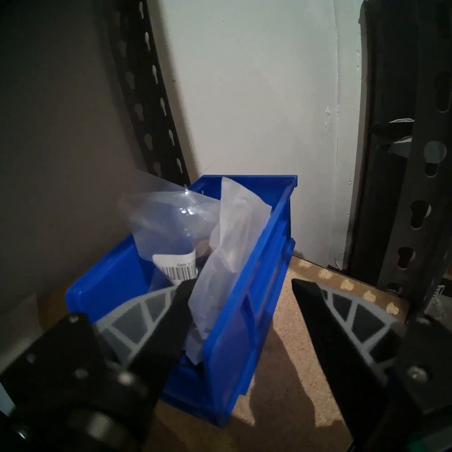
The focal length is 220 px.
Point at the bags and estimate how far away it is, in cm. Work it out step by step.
Pixel: (228, 239)
Endpoints: (202, 361), (248, 189)
Size in the image = √((248 − 202)² + (361 − 189)²) = 178 px
Actual size ≈ 9.4 cm
Depth = focal length × actual size / size in the image = 220 × 9.4 / 178 = 11.6 cm
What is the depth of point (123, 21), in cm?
19.9
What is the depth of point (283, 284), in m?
0.200
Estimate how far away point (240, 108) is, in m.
0.401
